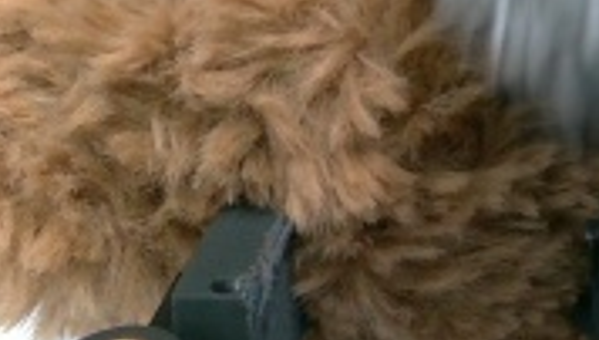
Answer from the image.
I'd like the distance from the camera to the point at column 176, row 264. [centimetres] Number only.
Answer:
9.8
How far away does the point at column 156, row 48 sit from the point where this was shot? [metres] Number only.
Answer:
0.093
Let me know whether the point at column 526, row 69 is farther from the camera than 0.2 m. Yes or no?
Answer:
no
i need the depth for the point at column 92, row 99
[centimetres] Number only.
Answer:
9.6
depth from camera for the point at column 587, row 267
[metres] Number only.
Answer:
0.092
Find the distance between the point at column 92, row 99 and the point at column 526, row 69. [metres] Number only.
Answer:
0.054
